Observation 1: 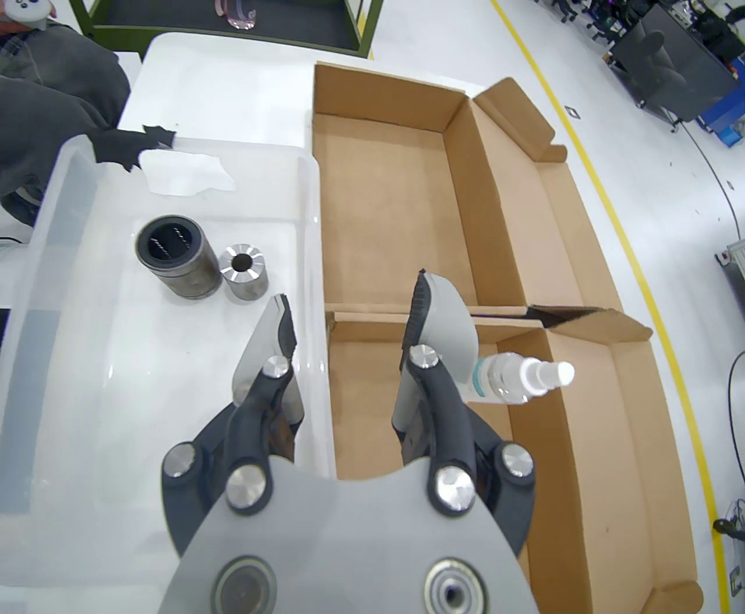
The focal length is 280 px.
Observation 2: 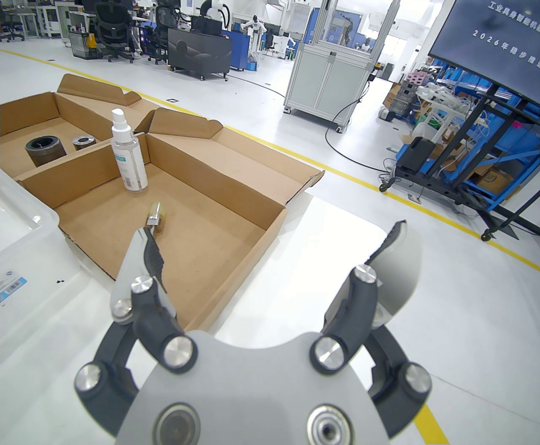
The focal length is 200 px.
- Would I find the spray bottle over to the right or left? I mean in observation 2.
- Left
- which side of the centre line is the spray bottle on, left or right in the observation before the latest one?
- Right
